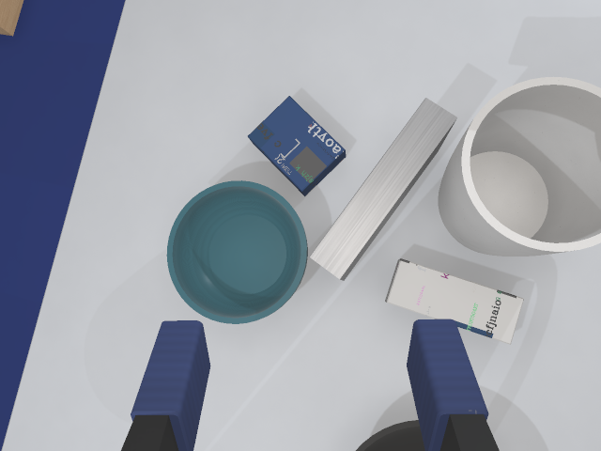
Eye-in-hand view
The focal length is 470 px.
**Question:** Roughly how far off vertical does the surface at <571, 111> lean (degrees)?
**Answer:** About 1 deg.

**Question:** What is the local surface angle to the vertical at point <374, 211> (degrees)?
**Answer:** About 90 deg.

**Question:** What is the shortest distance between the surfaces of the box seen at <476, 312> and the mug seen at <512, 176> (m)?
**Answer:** About 0.023 meters.

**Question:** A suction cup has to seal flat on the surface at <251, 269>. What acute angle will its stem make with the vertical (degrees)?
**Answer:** About 0 deg.

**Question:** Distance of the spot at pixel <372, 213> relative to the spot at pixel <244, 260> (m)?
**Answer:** About 0.131 meters.

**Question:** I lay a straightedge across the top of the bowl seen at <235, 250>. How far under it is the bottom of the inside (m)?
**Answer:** About 0.038 meters.

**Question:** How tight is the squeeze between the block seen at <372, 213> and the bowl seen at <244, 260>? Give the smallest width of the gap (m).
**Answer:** About 0.006 meters.

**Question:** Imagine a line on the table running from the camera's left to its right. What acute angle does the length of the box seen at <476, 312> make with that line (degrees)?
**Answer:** About 19 deg.

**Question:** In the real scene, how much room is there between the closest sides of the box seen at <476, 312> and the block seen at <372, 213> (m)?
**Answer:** About 0.025 meters.

